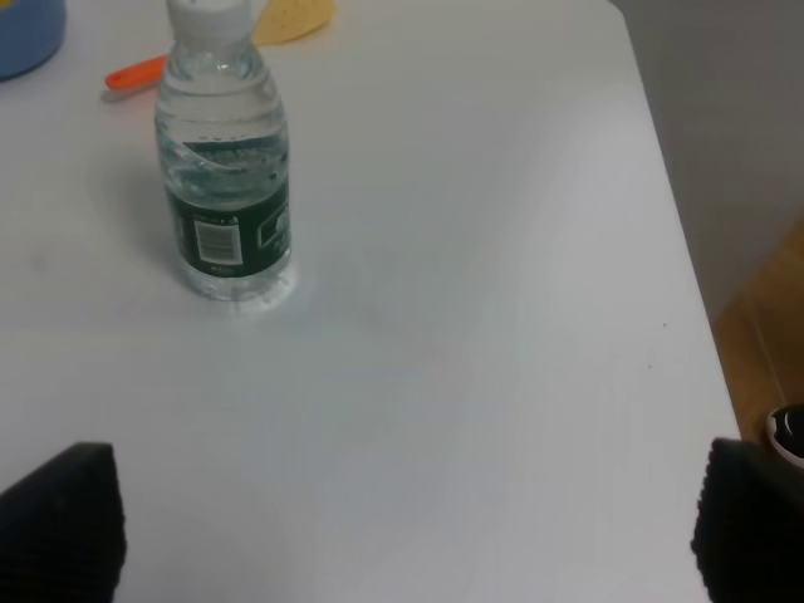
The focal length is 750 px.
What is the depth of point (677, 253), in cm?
48.0
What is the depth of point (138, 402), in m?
0.38
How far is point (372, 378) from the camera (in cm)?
40.6
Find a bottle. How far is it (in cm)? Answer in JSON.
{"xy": [226, 189], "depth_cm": 34.8}
